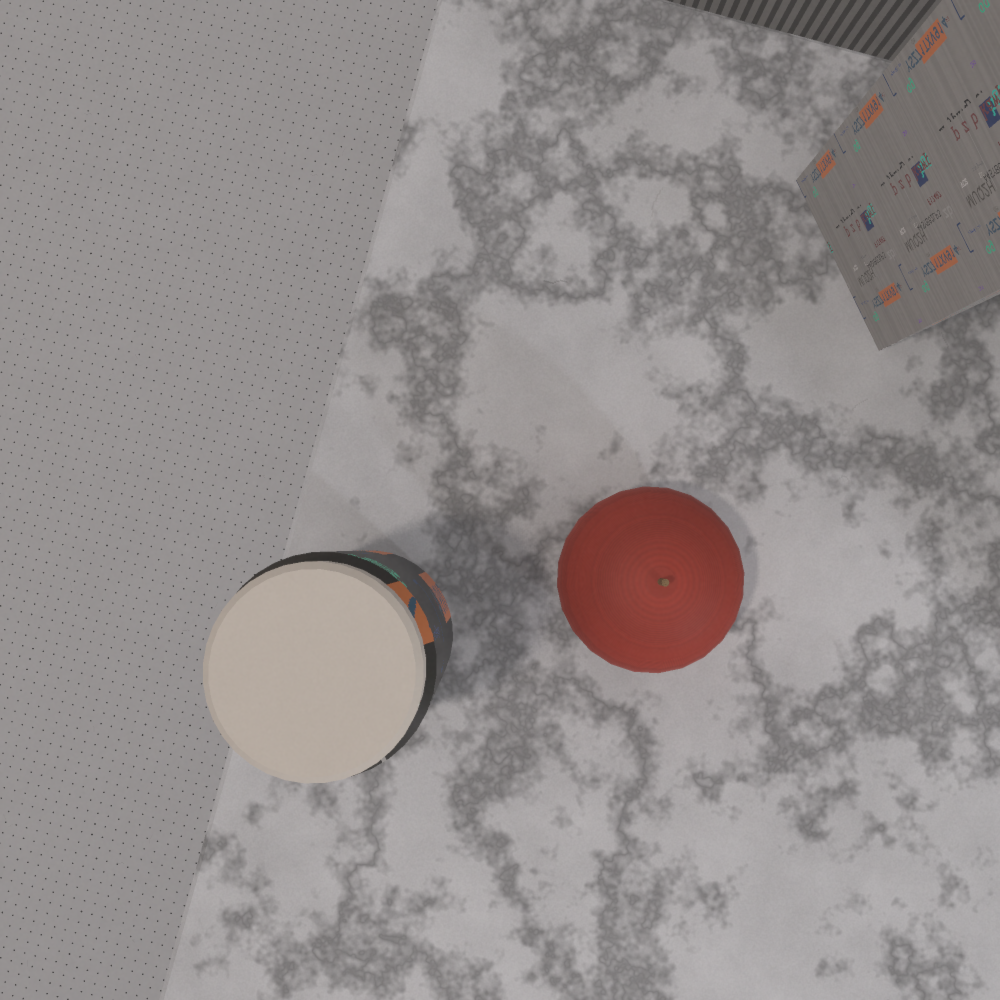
Input: How far away from the viewer does the jar at (327, 663) sit?
[A] 15cm
[B] 32cm
[C] 3cm
[D] 7cm
Output: B
Input: Is the distance from the camera to the point at (893, 323) smaller than the distance from the camera to the point at (414, 638)?
[A] No
[B] Yes
Output: A
Input: How far is the point at (893, 323) to the jar at (327, 663)?
[A] 25cm
[B] 45cm
[C] 81cm
[D] 14cm
Output: A
Input: Which is closer: the point at (190, 238), the point at (895, 211)?
[A] the point at (190, 238)
[B] the point at (895, 211)
Output: B
